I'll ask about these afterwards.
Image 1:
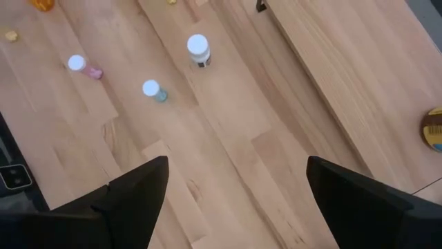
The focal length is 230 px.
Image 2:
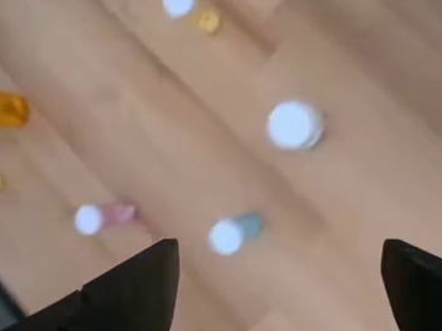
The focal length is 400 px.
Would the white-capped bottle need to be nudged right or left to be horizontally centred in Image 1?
right

